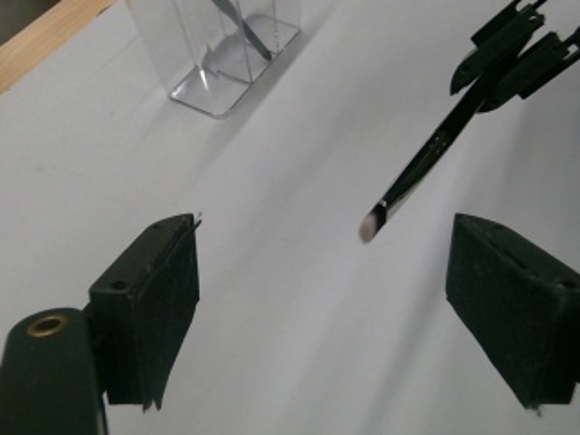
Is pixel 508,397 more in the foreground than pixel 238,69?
yes
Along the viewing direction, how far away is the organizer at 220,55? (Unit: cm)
approx. 26.6 cm
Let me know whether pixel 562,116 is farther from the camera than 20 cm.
yes
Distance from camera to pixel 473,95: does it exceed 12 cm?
yes
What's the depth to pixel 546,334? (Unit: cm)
approx. 6.8 cm
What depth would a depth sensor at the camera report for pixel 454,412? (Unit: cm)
approx. 19.5 cm
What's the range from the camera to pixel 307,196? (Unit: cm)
approx. 26.4 cm
